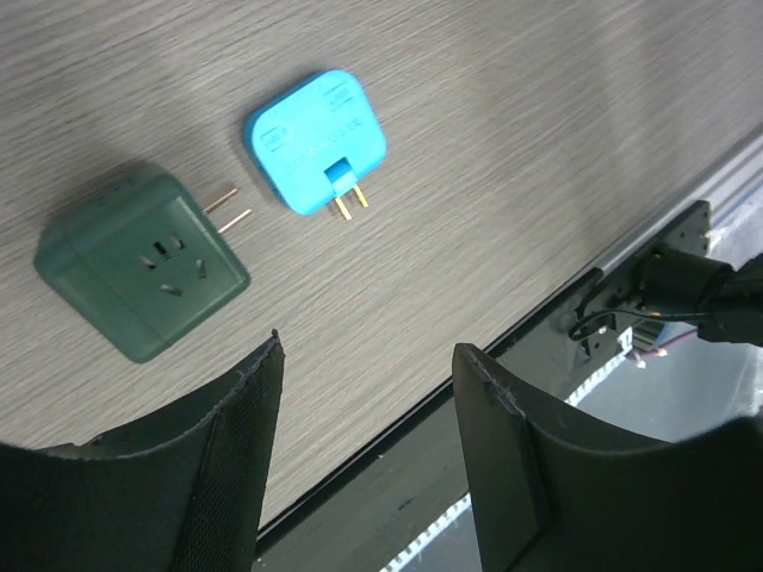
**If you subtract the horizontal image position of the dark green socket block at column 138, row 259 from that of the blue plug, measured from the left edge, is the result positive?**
yes

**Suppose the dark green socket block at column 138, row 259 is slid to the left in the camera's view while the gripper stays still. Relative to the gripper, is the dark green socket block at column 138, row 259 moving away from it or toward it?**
away from it

